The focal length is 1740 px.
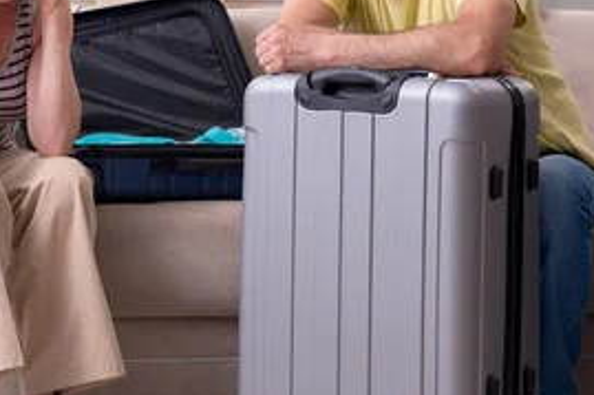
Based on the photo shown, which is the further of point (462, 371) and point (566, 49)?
point (566, 49)

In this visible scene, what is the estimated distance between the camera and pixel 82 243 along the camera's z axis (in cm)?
259

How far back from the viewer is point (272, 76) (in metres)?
2.54

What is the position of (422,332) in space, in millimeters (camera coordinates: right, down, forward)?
(173, 185, 2416)

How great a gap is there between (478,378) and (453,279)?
0.14 m

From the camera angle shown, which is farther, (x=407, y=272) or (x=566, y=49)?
(x=566, y=49)

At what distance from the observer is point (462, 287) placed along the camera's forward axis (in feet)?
7.85

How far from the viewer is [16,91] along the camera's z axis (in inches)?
109

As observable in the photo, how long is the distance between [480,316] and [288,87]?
16.7 inches

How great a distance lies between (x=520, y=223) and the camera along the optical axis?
2491 millimetres

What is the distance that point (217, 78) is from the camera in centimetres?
314

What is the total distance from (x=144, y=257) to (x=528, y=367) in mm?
627

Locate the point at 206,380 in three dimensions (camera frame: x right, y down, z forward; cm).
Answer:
(-14, 29, 278)

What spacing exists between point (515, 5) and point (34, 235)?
0.81m

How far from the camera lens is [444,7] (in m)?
2.69

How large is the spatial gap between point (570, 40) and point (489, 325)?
3.18 feet

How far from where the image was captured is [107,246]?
2.74 metres

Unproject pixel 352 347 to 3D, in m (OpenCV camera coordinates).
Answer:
(0.08, 0.21, 2.46)

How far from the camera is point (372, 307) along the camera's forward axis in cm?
244

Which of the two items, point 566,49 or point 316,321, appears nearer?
point 316,321

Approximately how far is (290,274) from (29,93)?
56cm
